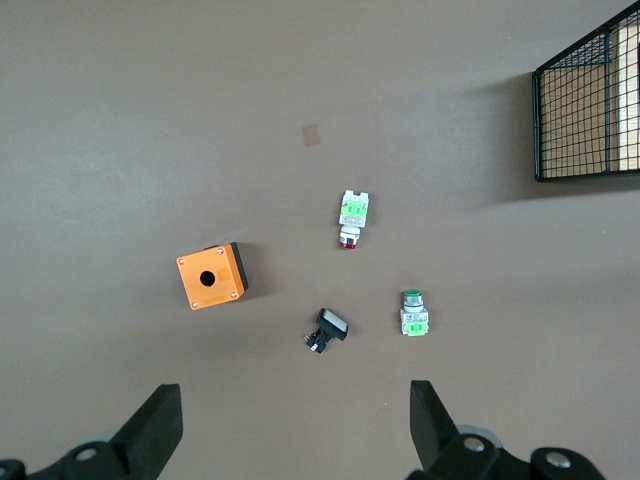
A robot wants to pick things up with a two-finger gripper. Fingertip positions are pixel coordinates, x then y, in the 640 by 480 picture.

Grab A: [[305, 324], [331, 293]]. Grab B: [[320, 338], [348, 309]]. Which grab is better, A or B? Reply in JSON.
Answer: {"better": "B", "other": "slips"}

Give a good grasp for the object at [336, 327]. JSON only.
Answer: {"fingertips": [[307, 310], [356, 334]]}

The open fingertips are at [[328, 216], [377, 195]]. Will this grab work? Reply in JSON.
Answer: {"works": true}

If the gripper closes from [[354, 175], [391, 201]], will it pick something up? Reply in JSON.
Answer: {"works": false, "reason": "misses"}

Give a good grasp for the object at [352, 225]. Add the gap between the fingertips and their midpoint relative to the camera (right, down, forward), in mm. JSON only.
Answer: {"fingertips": [[333, 216], [371, 222]], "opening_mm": 57, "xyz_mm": [43, -36, 573]}

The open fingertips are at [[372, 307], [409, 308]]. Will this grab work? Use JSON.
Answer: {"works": false, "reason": "finger_hits_object"}

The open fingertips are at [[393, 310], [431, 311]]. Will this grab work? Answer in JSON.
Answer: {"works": true}

